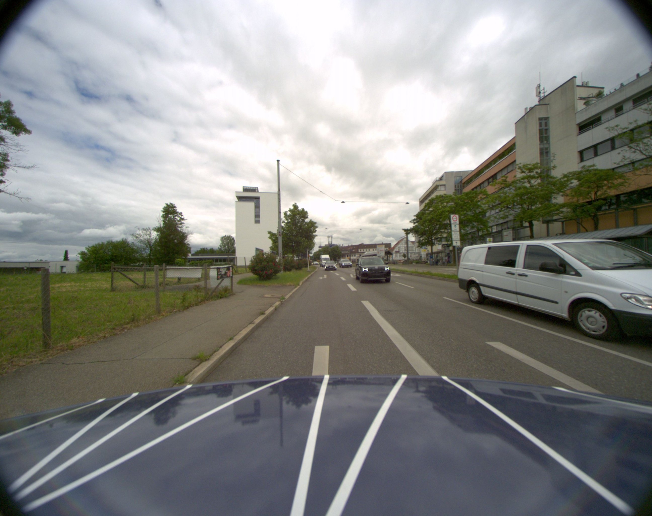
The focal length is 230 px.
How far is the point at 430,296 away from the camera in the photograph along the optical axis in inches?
369

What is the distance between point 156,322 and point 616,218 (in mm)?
39869

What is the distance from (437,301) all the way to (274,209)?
239 feet

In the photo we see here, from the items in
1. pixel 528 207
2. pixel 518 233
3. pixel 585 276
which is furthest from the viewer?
pixel 518 233

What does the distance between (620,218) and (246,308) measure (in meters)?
40.4

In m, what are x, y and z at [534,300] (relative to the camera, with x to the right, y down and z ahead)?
(4.62, 0.88, 5.10)

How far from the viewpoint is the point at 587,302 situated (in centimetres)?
423

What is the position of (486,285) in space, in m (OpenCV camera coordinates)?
(4.59, 0.71, 6.60)

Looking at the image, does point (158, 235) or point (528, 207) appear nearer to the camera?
point (528, 207)

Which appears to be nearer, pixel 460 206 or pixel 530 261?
pixel 530 261

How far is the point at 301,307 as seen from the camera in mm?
8205

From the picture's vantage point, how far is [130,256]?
3898cm

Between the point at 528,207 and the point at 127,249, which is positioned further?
the point at 127,249

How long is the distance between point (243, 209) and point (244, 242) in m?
10.7

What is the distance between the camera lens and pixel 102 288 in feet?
36.9

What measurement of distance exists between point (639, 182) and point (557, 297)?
3554cm

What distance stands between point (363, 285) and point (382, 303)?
589 cm

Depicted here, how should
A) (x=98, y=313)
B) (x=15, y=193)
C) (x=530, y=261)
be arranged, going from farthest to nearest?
1. (x=15, y=193)
2. (x=98, y=313)
3. (x=530, y=261)

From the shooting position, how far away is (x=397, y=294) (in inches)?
409

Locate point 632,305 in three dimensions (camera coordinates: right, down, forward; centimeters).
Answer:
(548, 80, 411)

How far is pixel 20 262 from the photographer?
3622 centimetres

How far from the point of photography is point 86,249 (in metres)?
35.7

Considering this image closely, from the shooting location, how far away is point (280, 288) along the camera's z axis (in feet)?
43.4
